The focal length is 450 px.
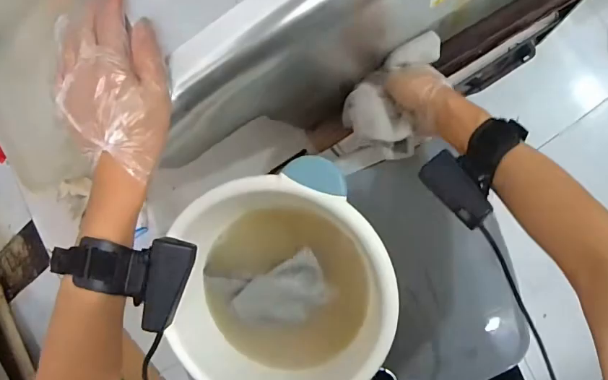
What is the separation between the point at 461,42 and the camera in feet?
1.84

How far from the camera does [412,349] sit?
493mm

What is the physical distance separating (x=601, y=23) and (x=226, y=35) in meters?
1.33

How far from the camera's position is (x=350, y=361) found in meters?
0.43

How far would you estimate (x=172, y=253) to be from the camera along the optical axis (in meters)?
0.32

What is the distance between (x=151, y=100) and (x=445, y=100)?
25.7 cm

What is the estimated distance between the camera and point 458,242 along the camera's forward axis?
1.555 feet

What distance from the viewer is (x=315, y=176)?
0.42 meters

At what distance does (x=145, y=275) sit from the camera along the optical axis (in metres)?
0.31

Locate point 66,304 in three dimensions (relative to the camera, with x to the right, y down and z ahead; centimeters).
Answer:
(-16.2, 7.8, 26.5)

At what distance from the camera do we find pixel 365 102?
460 millimetres

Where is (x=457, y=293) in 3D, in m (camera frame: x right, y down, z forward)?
(0.176, 0.117, 0.478)

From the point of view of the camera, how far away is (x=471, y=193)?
14.55 inches

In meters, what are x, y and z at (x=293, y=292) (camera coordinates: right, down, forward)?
(-0.011, 0.112, 0.476)
